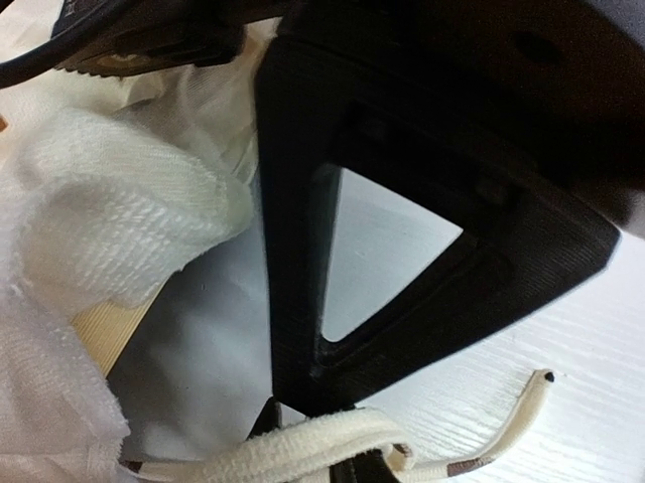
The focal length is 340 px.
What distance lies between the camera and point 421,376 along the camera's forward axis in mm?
132

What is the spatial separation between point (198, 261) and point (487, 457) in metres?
0.173

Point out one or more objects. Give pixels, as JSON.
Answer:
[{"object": "cream tie", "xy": [333, 440]}]

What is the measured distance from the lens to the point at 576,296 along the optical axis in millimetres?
135

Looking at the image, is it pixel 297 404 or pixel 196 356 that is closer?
pixel 297 404

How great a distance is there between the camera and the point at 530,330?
0.132 m

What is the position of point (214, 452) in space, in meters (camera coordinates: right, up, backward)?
(-0.043, -0.094, -0.125)

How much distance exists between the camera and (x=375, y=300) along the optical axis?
155mm

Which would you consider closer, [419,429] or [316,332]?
[316,332]

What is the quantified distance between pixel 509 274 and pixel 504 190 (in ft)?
0.044

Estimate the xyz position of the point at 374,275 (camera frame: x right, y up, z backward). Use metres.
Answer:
(0.030, -0.019, -0.163)

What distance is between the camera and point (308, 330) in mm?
68

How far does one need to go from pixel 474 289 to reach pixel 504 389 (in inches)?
4.13

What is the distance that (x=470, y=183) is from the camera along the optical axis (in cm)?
4.3

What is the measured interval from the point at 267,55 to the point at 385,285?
0.133 m

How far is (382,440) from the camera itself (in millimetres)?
70

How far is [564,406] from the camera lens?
0.357 ft

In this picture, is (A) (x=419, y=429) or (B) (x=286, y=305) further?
(A) (x=419, y=429)
